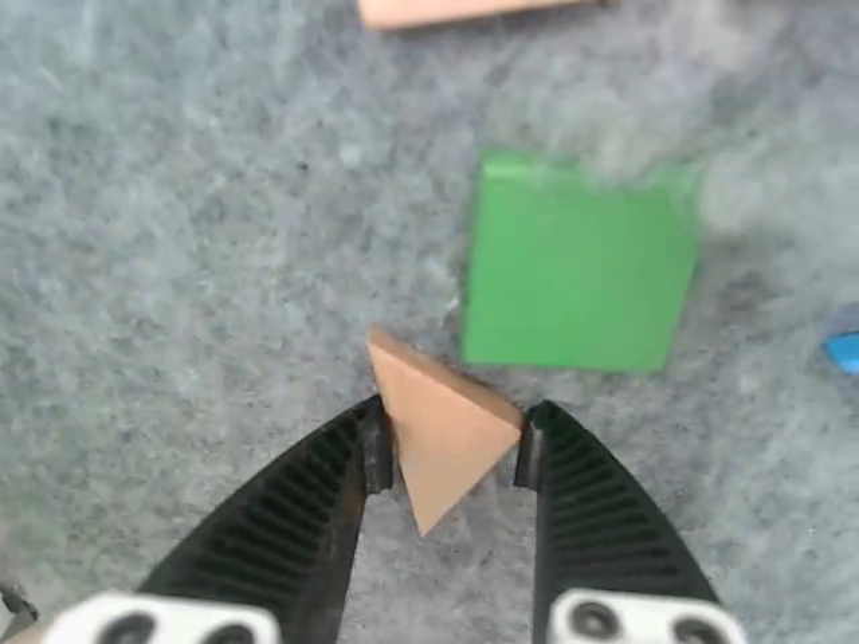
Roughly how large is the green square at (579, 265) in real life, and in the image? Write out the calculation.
Actual size ≈ 3.6 cm
Endpoints: (472, 255), (691, 276)
Apparent size = sqrt((691 - 472)^2 + (276 - 255)^2) = 220 px
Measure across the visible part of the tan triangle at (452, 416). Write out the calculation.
Actual size ≈ 2.2 cm
Endpoints: (395, 432), (507, 401)
Apparent size = sqrt((507 - 395)^2 + (432 - 401)^2) = 116 px
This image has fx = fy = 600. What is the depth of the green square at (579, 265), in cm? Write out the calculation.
Distance = focal length * actual size / apparent size = 600 * 3.6 / 220 = 9.8 cm
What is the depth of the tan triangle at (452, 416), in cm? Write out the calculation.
Distance = focal length * actual size / apparent size = 600 * 2.2 / 116 = 11.4 cm
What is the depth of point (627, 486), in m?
0.098
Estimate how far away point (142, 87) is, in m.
0.093
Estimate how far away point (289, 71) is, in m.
0.092
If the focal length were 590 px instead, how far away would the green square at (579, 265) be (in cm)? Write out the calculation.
Distance = focal length * actual size / apparent size = 590 * 3.6 / 220 = 9.7 cm
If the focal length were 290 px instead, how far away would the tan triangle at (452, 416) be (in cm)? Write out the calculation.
Distance = focal length * actual size / apparent size = 290 * 2.2 / 116 = 5.5 cm
